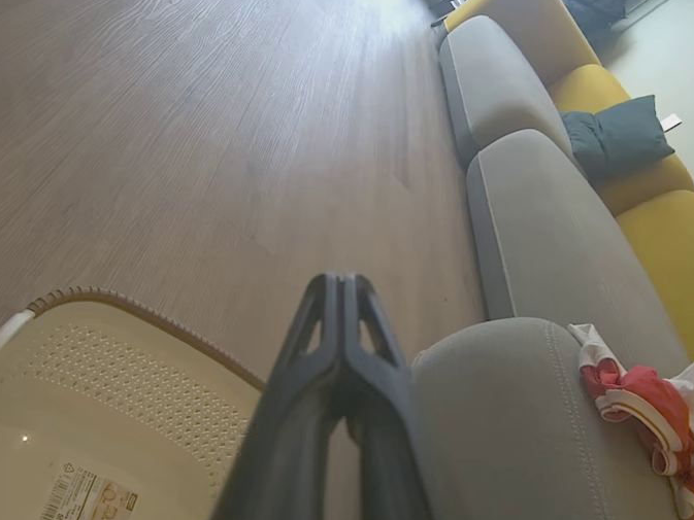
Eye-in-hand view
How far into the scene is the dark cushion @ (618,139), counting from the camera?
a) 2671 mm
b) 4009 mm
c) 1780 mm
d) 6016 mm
c)
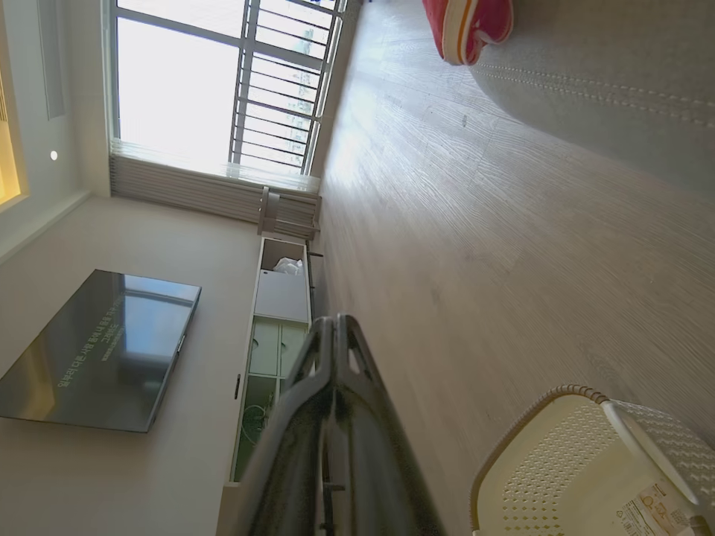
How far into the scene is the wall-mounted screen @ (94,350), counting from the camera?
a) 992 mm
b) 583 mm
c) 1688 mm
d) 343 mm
c)
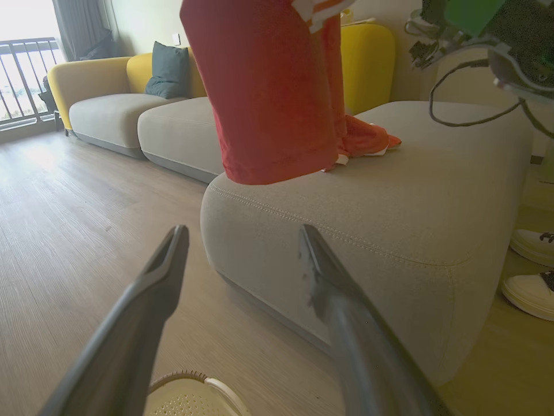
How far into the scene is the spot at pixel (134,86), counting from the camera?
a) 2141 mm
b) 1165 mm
a)
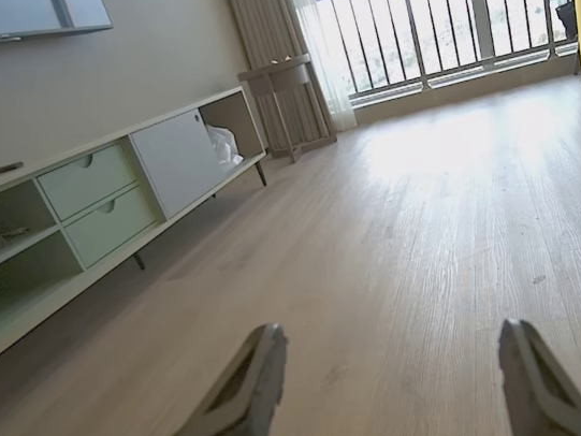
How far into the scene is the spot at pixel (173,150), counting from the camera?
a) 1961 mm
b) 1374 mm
a)
